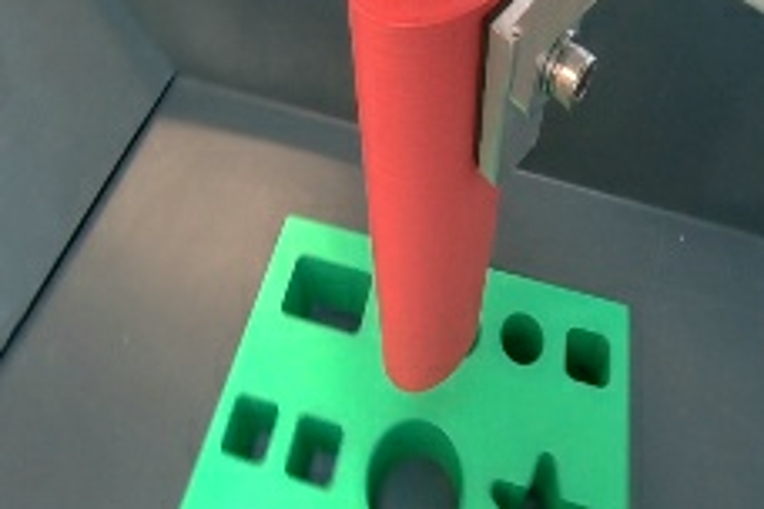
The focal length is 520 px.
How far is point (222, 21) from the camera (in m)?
0.447
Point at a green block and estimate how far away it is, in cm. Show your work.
Position in the image: (323, 493)
Opposite edges: (212, 425), (628, 425)
Apparent span = 628 - 212 = 416 px
Physical span ≈ 23.3 cm
Depth = focal length × physical span / apparent span = 520 × 23.3 / 416 = 29.1 cm
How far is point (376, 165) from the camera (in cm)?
13.5
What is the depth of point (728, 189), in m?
0.398
